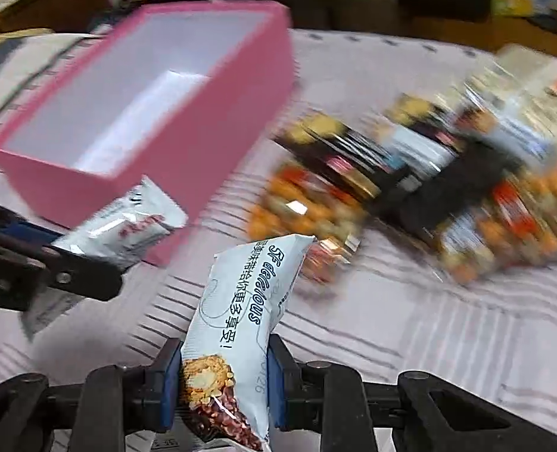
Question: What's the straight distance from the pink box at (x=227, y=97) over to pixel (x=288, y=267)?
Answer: I get 10.5 inches.

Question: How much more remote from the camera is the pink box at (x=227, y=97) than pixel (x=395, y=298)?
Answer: Approximately 3.1 inches.

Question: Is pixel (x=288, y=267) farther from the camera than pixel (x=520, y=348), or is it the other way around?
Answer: Pixel (x=520, y=348) lies farther out.

